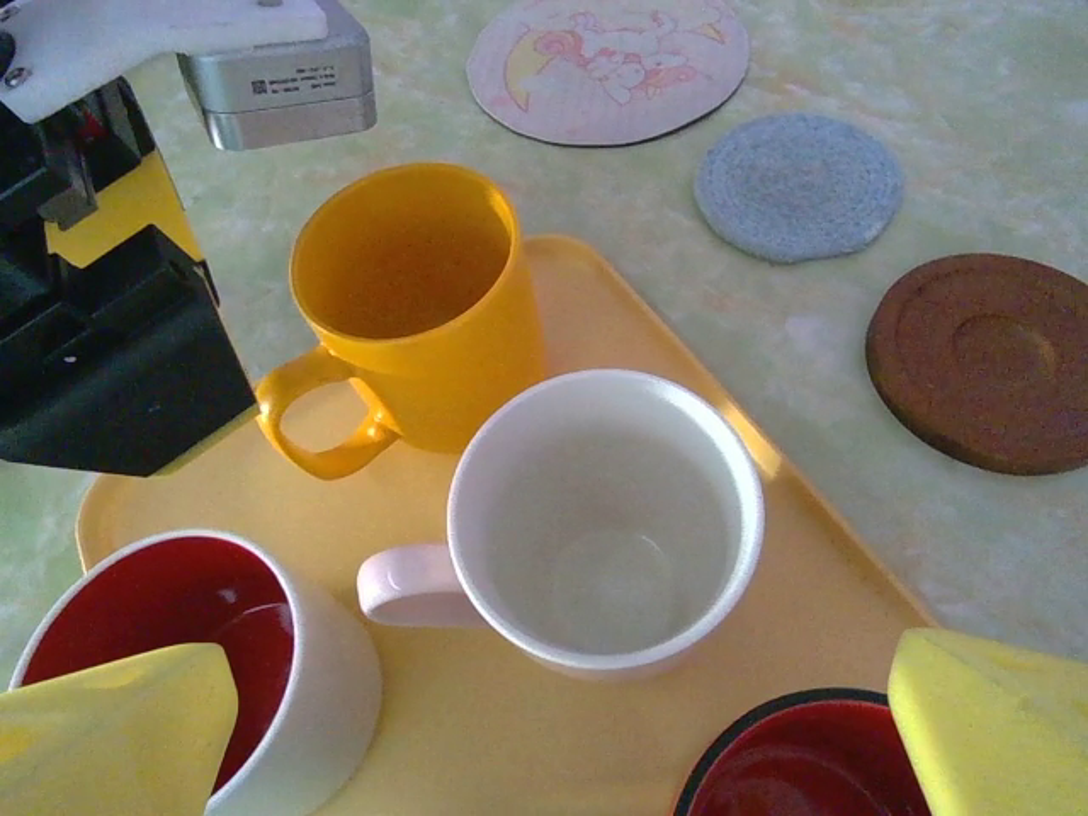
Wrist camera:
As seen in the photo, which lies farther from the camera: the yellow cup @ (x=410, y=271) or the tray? the yellow cup
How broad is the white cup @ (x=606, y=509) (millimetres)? around 80 millimeters
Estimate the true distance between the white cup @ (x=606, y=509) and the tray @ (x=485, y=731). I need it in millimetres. around 92 millimeters
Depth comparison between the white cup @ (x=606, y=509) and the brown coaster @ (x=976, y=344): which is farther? the brown coaster
